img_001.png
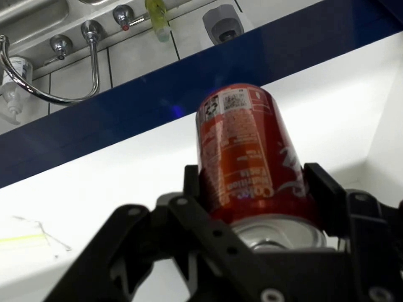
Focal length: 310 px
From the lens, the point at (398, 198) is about 42 cm away.
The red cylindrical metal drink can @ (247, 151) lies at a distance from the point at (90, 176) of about 22 cm.
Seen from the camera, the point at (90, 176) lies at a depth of 31 cm.
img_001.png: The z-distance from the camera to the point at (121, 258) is 9 cm.
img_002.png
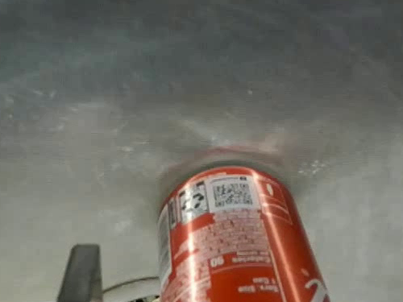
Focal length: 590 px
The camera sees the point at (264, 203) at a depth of 20 cm.
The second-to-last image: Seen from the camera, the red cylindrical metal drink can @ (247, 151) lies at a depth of 15 cm.
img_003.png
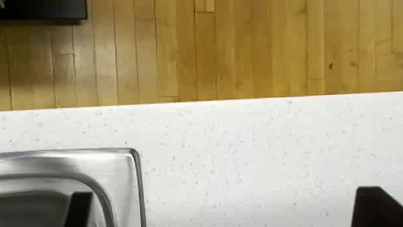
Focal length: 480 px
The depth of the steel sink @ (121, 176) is 47 cm.
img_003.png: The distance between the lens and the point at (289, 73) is 154 cm.
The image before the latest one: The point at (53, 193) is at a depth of 21 cm.
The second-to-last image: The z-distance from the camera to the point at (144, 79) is 20 cm.
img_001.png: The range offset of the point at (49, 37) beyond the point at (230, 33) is 19 cm.
